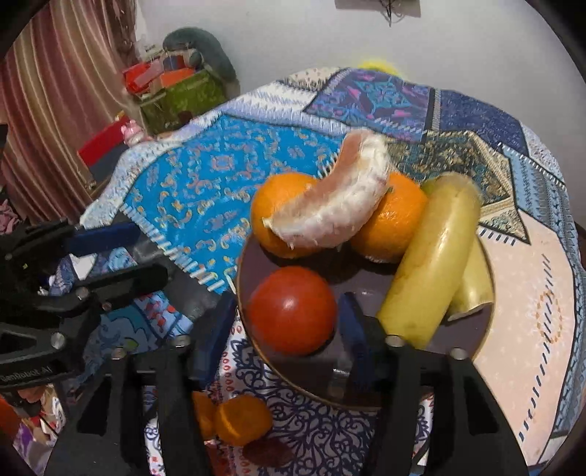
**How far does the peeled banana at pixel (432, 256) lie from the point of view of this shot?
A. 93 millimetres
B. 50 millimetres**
A.

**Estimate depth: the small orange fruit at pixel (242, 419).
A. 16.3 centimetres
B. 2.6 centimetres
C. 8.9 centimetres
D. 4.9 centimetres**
C.

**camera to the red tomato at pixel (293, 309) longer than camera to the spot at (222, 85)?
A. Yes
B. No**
B.

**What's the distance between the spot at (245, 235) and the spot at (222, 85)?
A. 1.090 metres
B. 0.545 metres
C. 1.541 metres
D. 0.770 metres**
C.

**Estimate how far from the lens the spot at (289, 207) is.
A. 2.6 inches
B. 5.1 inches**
B.

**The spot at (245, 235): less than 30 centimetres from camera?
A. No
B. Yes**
B.

